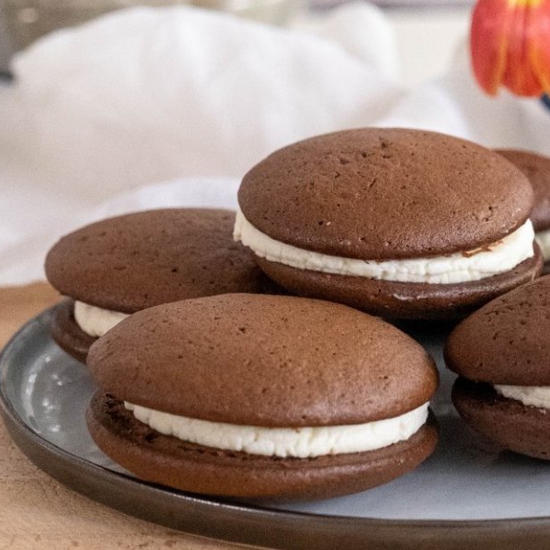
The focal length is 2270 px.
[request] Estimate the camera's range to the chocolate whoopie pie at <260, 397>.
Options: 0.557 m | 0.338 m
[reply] 0.557 m
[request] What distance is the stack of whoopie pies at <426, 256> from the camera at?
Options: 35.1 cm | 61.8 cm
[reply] 61.8 cm
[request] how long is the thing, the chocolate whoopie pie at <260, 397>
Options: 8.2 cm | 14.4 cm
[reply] 8.2 cm
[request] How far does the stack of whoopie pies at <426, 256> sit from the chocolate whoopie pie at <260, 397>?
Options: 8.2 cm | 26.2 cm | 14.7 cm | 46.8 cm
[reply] 8.2 cm
